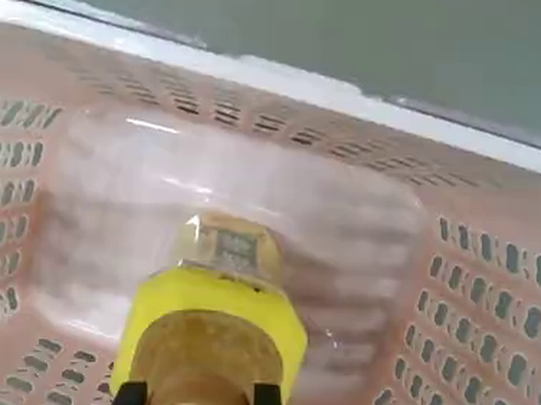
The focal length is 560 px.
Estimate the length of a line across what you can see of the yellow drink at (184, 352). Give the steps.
True size ≈ 5.8 cm
Endpoints: (123, 333), (290, 386)
Size in the image = √((290 − 123)² + (386 − 333)²) = 175 px
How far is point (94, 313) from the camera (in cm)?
35.6
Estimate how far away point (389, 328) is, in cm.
35.3
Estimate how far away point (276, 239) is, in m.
0.35
